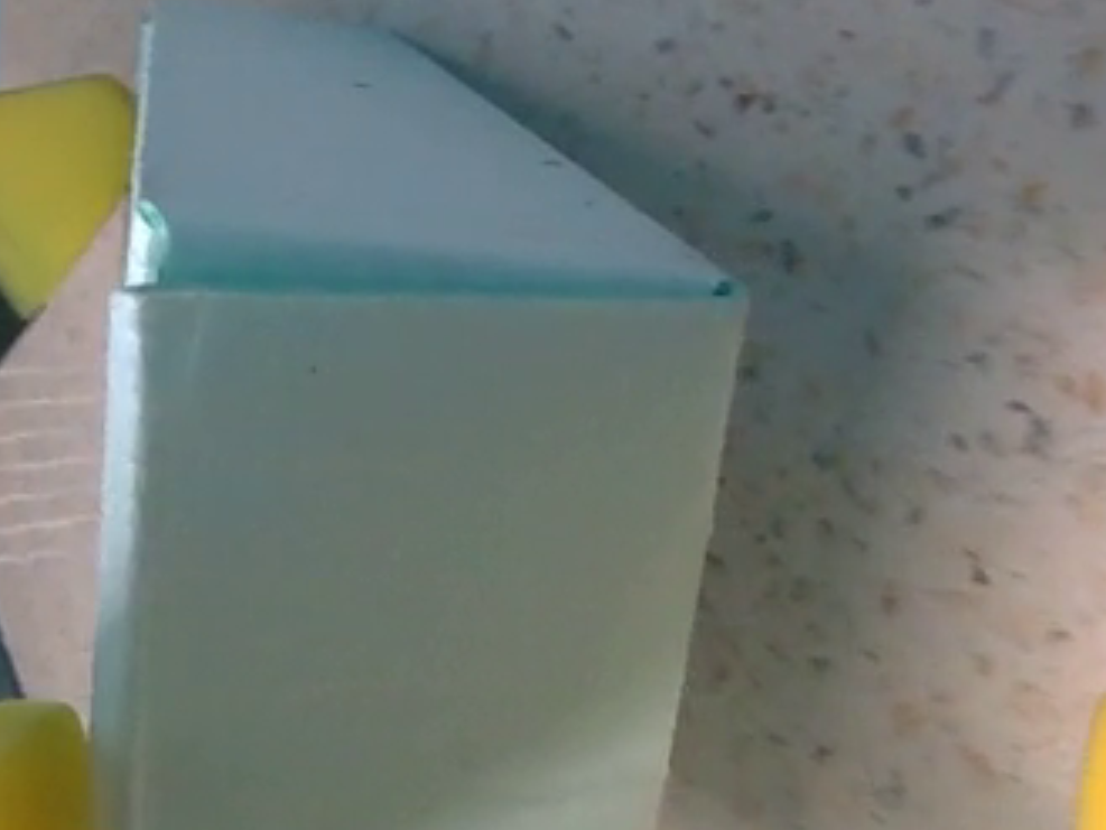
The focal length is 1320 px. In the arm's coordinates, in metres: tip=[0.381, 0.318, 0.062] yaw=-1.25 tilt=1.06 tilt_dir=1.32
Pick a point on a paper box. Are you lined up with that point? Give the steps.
Paper box: pixel (421, 374)
Spot straight below the gripper: (575, 757)
Gap right in the image ≈ 0.003 m
Gap up in the image ≈ 0.028 m
Image right, in the arm's axes = (cos(yaw), sin(yaw)) = (cos(-1.25), sin(-1.25)) = (0.315, -0.949)
Image up, in the arm's axes = (-sin(yaw), cos(yaw)) = (0.949, 0.315)
Move = gap right × image right + gap up × image up = 0.003 × (0.315, -0.949) + 0.028 × (0.949, 0.315) = (0.028, 0.006) m
Target = tip + move = (0.381, 0.318) + (0.028, 0.006) = (0.409, 0.324) m
Length of the move = √(0.028² + 0.006²) = 0.029 m
Lined up (within 0.02 m)? 0.029 ≥ 0.02, so no
